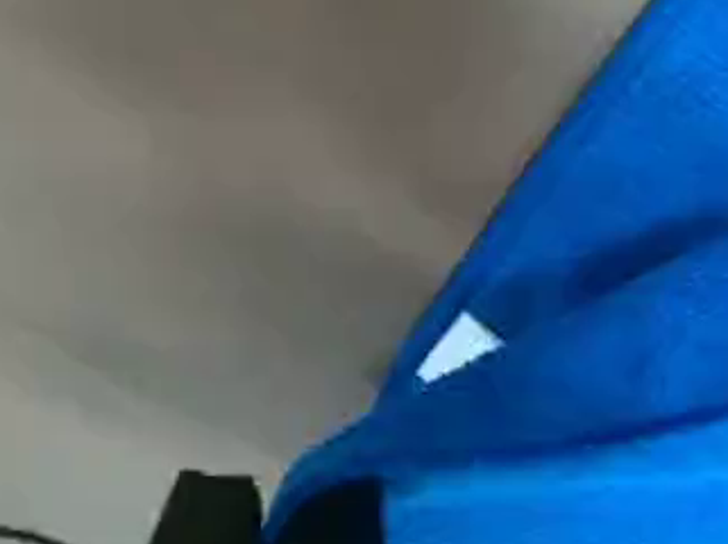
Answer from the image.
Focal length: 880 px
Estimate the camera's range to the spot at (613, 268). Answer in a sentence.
The z-distance from the camera to the spot at (613, 268) is 187 millimetres.
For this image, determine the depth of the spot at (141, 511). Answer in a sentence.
The z-distance from the camera to the spot at (141, 511) is 239 millimetres.
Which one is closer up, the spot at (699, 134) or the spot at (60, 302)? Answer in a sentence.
Of the spot at (699, 134) and the spot at (60, 302), the one in front from the camera's view is the spot at (699, 134).
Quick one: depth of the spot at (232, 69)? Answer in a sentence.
In camera coordinates, the spot at (232, 69) has a depth of 177 millimetres.
